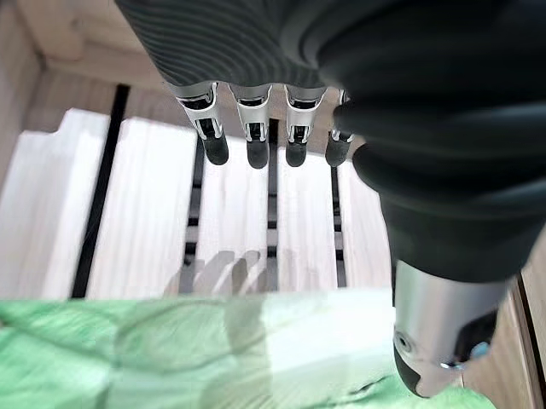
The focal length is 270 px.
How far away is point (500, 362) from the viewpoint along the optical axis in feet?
0.854

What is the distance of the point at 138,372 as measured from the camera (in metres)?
0.209

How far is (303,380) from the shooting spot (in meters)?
0.238

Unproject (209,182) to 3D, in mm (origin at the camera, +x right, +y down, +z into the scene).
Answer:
(-73, -39, 274)

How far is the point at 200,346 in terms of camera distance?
0.747 ft

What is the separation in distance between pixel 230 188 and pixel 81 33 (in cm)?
17.8

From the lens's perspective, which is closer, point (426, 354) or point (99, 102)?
point (426, 354)

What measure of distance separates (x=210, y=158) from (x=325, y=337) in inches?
7.78

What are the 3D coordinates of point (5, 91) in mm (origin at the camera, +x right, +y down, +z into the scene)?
(-184, -87, 177)

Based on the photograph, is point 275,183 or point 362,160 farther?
point 275,183

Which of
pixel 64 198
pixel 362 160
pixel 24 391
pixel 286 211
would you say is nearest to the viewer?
pixel 362 160

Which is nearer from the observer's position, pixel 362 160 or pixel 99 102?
pixel 362 160

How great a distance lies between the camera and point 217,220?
0.876ft

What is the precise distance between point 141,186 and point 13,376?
0.165m

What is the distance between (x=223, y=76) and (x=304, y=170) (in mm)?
232

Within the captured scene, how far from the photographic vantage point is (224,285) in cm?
25.3

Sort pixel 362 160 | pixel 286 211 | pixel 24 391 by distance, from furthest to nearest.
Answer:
pixel 286 211
pixel 24 391
pixel 362 160

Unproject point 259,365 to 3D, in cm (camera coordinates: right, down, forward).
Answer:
(-1.8, 12.5, 23.3)

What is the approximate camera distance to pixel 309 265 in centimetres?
28.7

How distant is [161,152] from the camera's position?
26.6cm

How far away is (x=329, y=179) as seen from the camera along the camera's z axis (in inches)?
12.73

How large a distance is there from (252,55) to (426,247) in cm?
6.9

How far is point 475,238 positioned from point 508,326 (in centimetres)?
28.3
